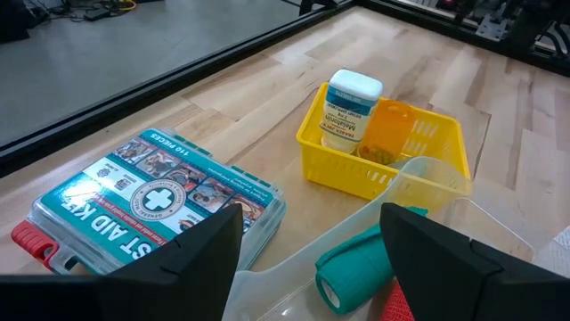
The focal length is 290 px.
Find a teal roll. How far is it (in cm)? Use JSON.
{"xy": [354, 272], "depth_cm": 19.8}
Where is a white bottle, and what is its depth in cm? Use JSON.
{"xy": [354, 89], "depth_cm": 26.3}
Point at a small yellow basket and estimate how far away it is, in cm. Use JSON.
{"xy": [351, 174], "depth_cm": 26.0}
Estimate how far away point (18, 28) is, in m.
1.91
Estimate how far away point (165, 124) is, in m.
0.32
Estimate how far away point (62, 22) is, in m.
2.19
